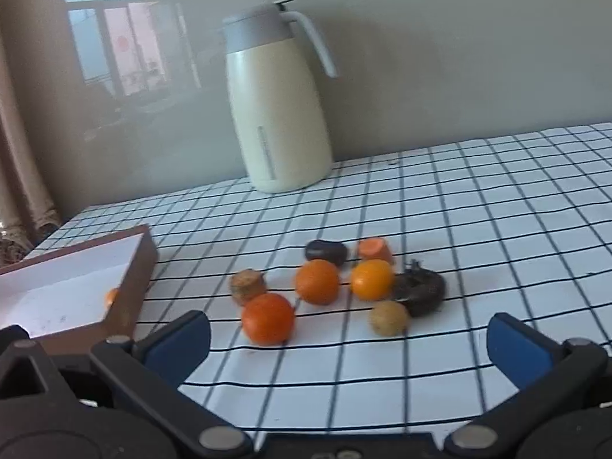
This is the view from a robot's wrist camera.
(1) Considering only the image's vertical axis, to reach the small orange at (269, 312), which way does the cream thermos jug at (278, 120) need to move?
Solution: down
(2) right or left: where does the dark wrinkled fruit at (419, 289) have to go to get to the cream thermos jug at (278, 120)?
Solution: left
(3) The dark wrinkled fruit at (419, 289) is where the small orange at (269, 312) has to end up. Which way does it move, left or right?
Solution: right
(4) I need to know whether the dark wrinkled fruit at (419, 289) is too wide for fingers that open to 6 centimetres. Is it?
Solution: Nope
